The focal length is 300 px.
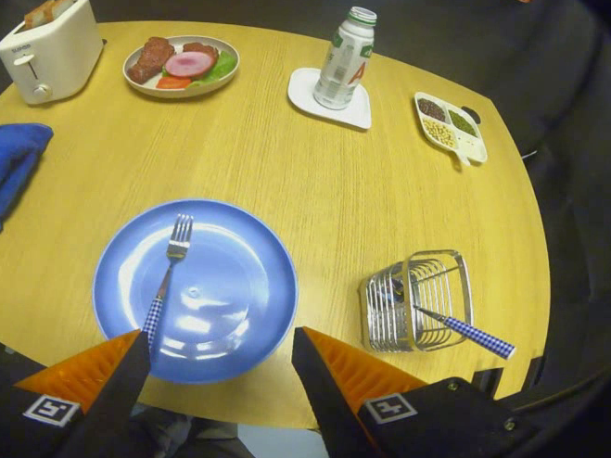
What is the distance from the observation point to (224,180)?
35.0 cm

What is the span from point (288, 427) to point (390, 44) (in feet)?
2.623

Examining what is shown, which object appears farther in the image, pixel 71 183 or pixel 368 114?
pixel 368 114

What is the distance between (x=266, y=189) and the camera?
358 millimetres

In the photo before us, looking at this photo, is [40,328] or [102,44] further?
[102,44]

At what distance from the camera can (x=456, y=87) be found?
0.604 m

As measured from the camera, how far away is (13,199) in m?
0.264

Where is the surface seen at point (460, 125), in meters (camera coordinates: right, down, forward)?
(0.307, -0.211, 0.491)

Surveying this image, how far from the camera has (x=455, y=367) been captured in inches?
12.56

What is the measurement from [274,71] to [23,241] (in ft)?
1.647

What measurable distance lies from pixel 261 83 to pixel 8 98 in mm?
518

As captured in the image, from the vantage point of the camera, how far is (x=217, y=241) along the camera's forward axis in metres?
0.306

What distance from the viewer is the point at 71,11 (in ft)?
0.797

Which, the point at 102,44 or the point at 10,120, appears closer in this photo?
the point at 10,120

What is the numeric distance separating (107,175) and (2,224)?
17.1 centimetres

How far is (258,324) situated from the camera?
0.279 metres

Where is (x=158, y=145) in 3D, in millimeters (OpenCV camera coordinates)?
(-189, -128, 351)

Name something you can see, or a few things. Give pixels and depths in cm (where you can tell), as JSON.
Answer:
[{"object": "divided snack dish", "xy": [450, 125], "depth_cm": 48.1}, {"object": "white coaster", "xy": [348, 116], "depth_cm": 44.1}, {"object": "checked handle", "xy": [472, 335]}, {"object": "blue plate", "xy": [236, 318], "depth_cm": 28.0}, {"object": "white toaster", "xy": [51, 52], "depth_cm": 24.2}, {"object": "wire cutlery holder", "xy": [417, 301]}]
